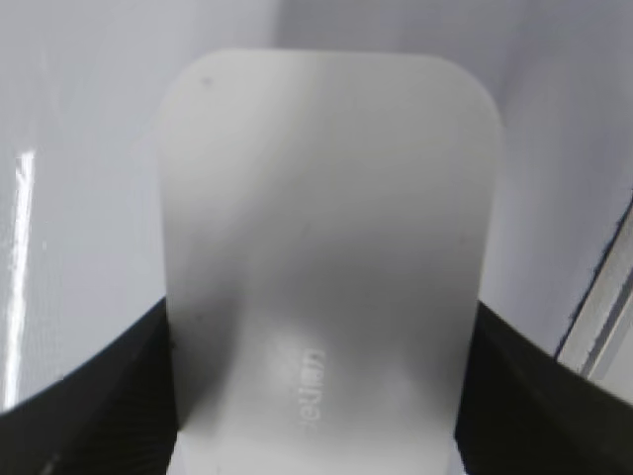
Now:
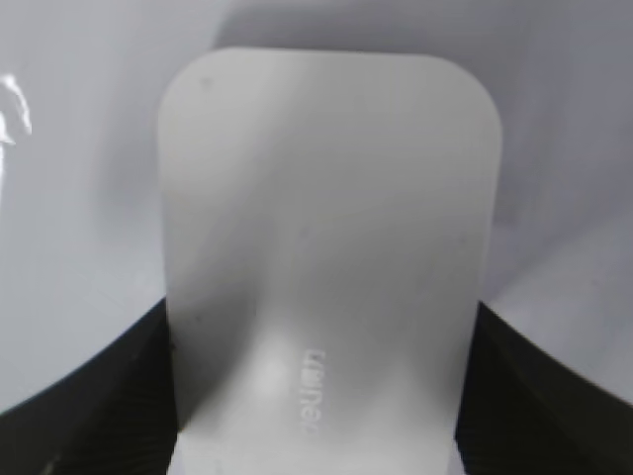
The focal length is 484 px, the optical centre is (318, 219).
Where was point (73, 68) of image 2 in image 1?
[80, 76]
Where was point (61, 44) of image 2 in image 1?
[71, 60]
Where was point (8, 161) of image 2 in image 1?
[36, 151]
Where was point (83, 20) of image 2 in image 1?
[85, 41]
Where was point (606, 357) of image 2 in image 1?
[501, 255]
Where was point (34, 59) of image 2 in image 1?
[52, 73]
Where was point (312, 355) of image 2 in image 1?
moved
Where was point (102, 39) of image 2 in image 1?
[98, 53]
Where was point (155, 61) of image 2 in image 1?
[136, 64]
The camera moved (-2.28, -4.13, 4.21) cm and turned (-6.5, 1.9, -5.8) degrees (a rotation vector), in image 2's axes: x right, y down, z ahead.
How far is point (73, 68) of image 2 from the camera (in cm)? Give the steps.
Match in image 1: (80, 76)
Lens distortion: small
Corrected for the turn = (80, 76) rotated by (6.5, -1.9, 5.8) degrees = (68, -15)
Disparity in y = -15 - 68 = -83 px
Pixels from centre = -15 - 219 = -234 px
Depth = (focal length * move down - pixels from centre * move ahead) / disparity = (484 * (-4.13) - (-234) * 4.21) / (-83) = (-1998.92 - (-985.14)) / (-83) = -1013.78 / (-83) = 12.2 cm
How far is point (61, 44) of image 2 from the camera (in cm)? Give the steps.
Match in image 1: (71, 60)
Lens distortion: small
Corrected for the turn = (71, 60) rotated by (6.5, -1.9, 5.8) degrees = (59, -34)
Disparity in y = -34 - 44 = -78 px
Pixels from centre = -34 - 219 = -253 px
Depth = (focal length * move down - pixels from centre * move ahead) / disparity = (484 * (-4.13) - (-253) * 4.21) / (-78) = (-1998.92 - (-1065.13)) / (-78) = -933.79 / (-78) = 12.0 cm
